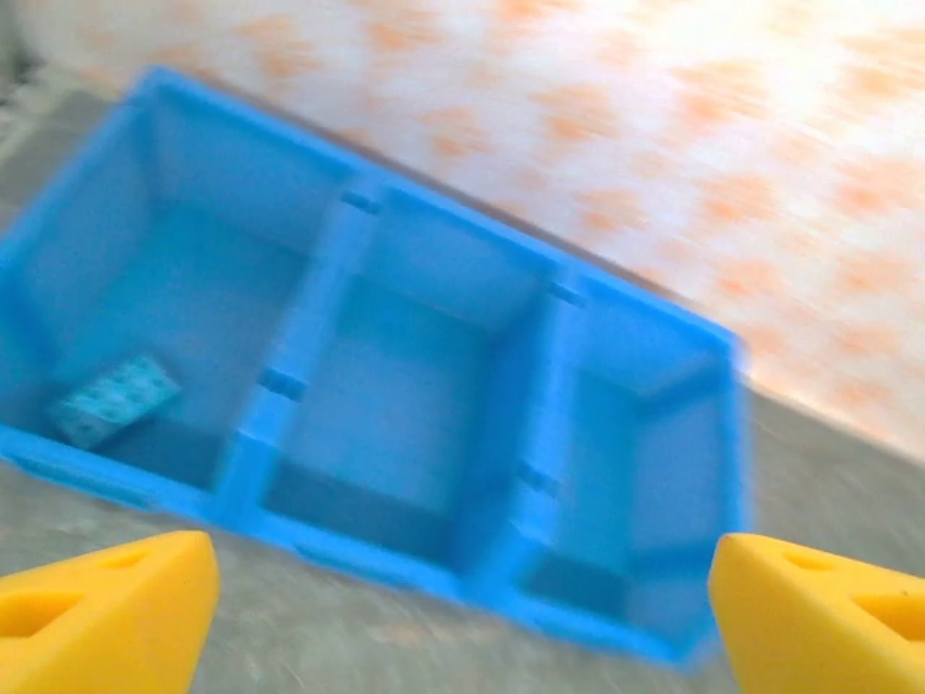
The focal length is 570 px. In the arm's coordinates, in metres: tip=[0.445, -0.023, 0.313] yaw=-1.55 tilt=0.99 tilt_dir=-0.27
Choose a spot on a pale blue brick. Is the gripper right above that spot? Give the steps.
Pale blue brick: at (117, 401)
Spot straight below the gripper: (266, 617)
Gap right in the image ≈ -0.108 m
Gap up in the image ≈ 0.117 m
Image right, in the arm's axes = (cos(yaw), sin(yaw)) = (cos(-1.55), sin(-1.55)) = (0.021, -1.000)
Image up, in the arm's axes = (-sin(yaw), cos(yaw)) = (1.000, 0.021)
Move = gap right × image right + gap up × image up = -0.108 × (0.021, -1.000) + 0.117 × (1.000, 0.021) = (0.115, 0.110) m
Target = tip + move = (0.445, -0.023) + (0.115, 0.110) = (0.560, 0.087) m
Length of the move = √(0.115² + 0.110²) = 0.159 m
Lined up (within 0.02 m)? 0.159 ≥ 0.02, so no
